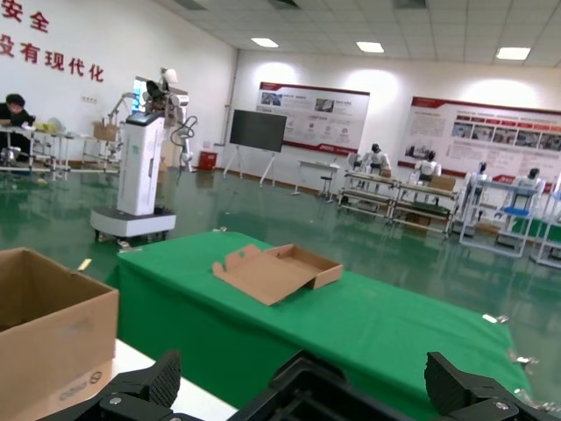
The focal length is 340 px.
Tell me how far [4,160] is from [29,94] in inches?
63.50

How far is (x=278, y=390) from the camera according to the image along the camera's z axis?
1.291 ft

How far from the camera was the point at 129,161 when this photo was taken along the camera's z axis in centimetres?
314.5

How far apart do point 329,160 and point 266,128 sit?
180.8 centimetres

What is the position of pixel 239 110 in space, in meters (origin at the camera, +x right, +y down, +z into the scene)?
(-1.131, -2.728, 9.119)

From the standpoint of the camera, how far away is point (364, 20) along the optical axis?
260.03 inches

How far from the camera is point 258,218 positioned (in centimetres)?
548.5

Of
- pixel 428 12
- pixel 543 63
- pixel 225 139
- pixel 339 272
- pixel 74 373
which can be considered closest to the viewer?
pixel 74 373

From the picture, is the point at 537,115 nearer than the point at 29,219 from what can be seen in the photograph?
No

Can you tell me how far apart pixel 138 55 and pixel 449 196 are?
23.467 ft

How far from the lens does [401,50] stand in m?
7.661

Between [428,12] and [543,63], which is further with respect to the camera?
[543,63]

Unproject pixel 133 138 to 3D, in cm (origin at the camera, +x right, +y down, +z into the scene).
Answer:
(-134.3, -67.4, 308.9)

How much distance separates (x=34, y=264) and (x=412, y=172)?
8.355 meters

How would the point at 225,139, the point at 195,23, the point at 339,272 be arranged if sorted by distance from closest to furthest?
the point at 339,272, the point at 195,23, the point at 225,139

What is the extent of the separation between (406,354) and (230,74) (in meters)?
10.313

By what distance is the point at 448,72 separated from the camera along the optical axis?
766.8 centimetres

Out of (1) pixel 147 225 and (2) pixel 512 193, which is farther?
(2) pixel 512 193

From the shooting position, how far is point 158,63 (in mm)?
8016

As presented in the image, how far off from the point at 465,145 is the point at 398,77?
220.2 cm

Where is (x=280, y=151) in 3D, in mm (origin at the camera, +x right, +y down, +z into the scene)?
(-56, -1520, 8516)

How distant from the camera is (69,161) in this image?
20.843 ft

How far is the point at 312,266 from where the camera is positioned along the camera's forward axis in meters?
1.339
